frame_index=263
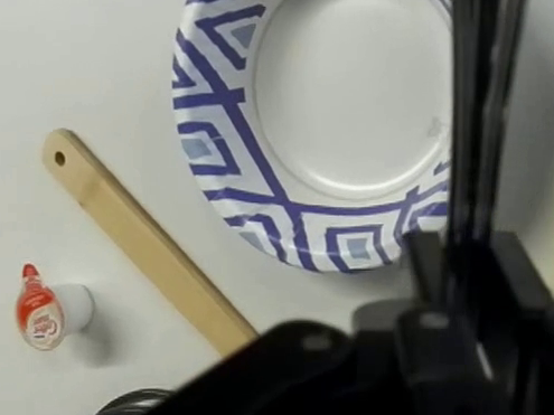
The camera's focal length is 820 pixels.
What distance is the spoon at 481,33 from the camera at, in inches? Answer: 5.2
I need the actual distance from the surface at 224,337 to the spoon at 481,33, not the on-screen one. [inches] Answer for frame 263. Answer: 11.5
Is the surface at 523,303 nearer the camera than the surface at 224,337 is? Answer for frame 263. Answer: yes
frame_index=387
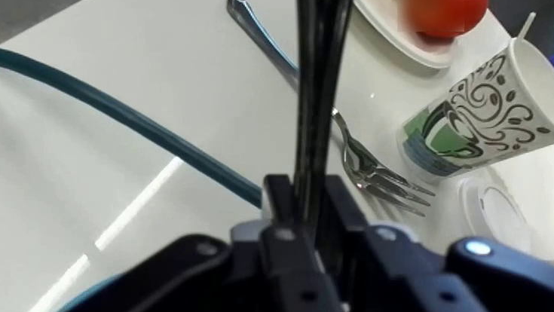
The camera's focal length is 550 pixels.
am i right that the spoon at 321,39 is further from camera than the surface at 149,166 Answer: no
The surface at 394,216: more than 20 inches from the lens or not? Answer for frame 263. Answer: no
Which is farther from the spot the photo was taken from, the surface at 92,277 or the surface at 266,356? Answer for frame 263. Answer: surface at 92,277
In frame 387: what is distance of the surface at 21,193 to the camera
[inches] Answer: 9.4
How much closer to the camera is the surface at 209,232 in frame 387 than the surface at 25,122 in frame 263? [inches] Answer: 6.4
